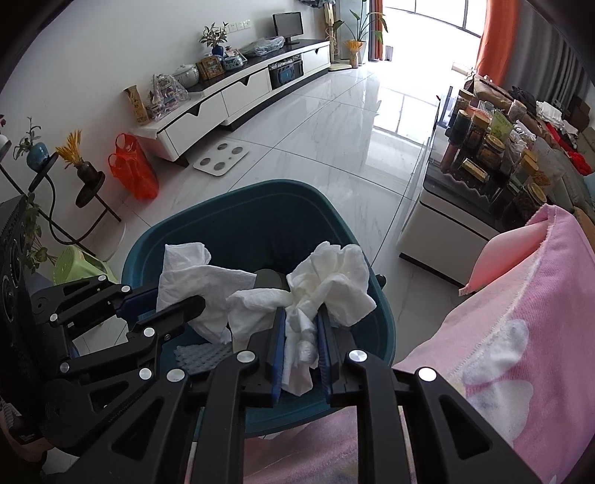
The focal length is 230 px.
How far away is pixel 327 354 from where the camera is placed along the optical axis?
8.2 centimetres

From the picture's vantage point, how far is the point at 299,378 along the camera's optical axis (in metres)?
0.10

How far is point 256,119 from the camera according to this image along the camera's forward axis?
4.809 ft

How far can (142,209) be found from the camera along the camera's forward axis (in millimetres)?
1135

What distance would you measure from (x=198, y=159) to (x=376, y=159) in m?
1.11

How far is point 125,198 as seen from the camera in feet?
4.00

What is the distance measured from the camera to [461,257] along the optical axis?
62.3cm

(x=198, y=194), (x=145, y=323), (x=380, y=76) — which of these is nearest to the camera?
(x=145, y=323)

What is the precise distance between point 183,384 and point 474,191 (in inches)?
30.37

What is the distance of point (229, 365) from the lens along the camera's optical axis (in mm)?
73

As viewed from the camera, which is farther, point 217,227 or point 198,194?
point 198,194

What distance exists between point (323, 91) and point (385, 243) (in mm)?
1656

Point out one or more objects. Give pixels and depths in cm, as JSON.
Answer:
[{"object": "crumpled tissue", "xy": [330, 283], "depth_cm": 11.4}]

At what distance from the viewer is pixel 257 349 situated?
0.283ft

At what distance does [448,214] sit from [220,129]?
1557 millimetres

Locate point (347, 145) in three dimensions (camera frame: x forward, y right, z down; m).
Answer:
(1.258, 0.291, -0.689)

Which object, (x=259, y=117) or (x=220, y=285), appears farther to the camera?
(x=259, y=117)

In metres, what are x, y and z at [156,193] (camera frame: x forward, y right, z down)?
(1.159, -0.877, -0.397)
